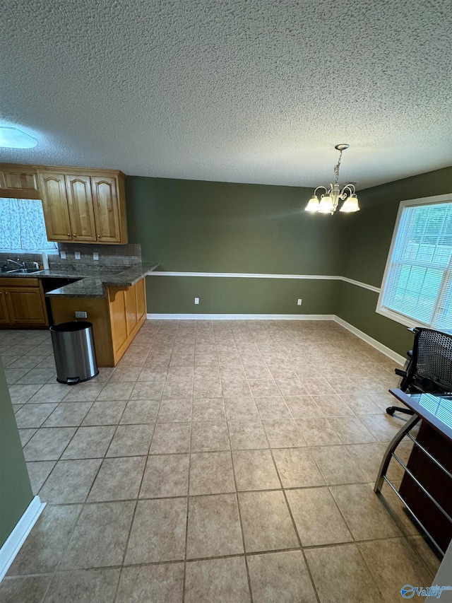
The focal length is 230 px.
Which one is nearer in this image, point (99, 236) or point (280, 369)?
point (280, 369)

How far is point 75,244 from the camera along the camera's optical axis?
152 inches

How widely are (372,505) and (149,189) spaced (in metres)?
4.55

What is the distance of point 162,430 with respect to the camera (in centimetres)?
193

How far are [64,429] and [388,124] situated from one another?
137 inches

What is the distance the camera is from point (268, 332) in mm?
4074

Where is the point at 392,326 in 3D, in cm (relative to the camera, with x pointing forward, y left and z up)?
(331, -243, -36)

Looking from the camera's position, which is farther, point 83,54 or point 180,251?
point 180,251

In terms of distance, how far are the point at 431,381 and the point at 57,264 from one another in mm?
5075

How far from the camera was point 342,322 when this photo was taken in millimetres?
4555

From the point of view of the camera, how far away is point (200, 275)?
4293 mm

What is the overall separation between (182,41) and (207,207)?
303cm

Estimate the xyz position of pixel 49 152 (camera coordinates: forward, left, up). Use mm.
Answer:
(2676, 2091, 1761)

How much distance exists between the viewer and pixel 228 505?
140cm

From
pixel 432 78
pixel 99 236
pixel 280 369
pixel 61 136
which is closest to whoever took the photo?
pixel 432 78

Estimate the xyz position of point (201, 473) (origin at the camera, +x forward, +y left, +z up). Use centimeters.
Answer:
(159, 17, -120)

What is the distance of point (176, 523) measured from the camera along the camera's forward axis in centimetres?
130

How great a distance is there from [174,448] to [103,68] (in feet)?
8.13

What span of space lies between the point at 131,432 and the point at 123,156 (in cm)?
301

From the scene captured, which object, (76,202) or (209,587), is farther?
(76,202)

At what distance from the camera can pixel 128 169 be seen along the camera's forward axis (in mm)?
3324

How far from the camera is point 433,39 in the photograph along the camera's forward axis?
37.2 inches

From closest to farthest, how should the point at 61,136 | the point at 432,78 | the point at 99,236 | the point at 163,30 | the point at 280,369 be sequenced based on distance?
the point at 163,30, the point at 432,78, the point at 61,136, the point at 280,369, the point at 99,236
